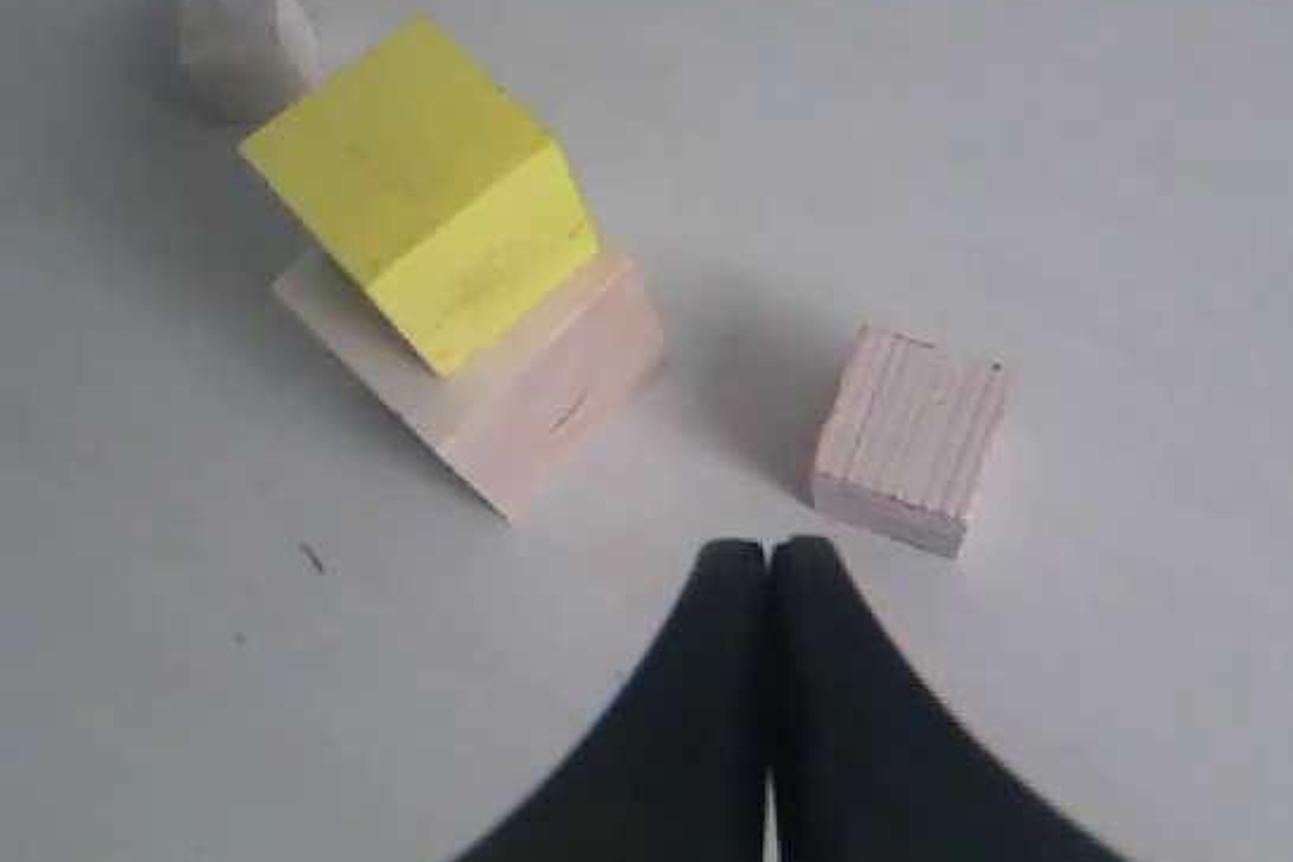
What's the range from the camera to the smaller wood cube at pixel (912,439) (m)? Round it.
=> About 0.35 m
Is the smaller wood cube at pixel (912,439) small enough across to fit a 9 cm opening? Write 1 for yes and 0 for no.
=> 1
